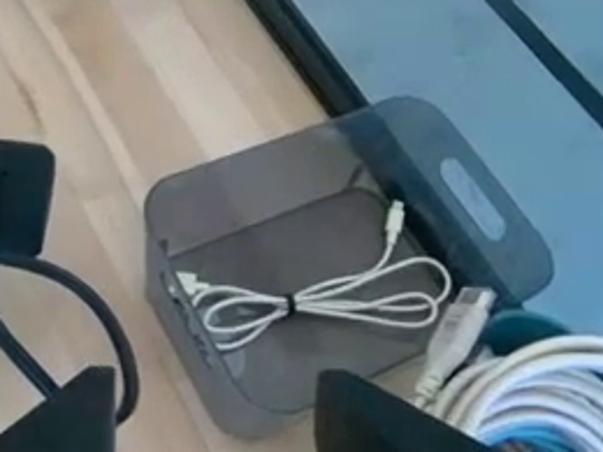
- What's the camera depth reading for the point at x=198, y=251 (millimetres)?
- It's about 465 mm away.
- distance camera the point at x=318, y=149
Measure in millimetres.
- Depth: 466 mm.
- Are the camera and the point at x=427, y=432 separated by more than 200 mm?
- no
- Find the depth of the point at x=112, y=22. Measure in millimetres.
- It's about 547 mm away.
